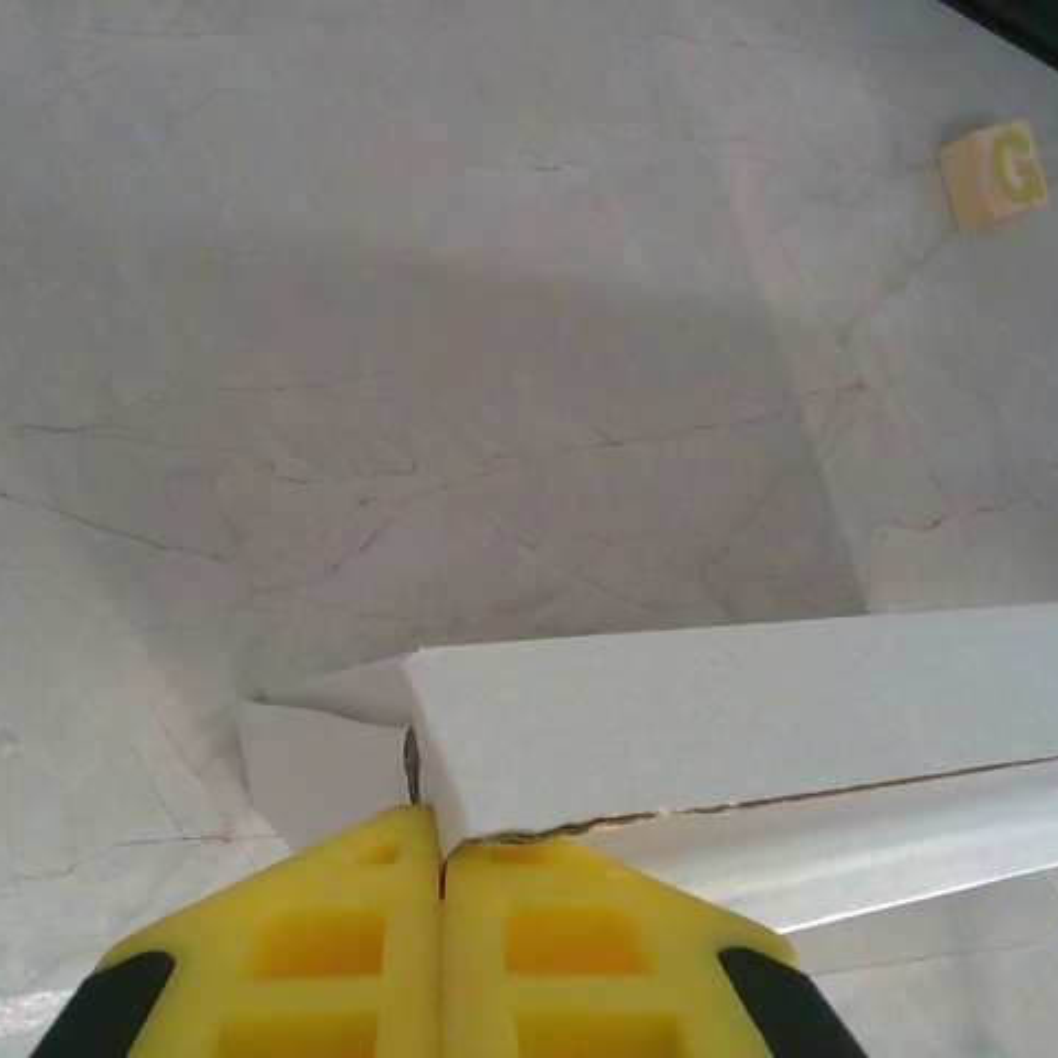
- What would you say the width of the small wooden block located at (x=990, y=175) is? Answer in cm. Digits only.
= 3.2
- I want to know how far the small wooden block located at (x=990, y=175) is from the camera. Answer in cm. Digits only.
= 28.7
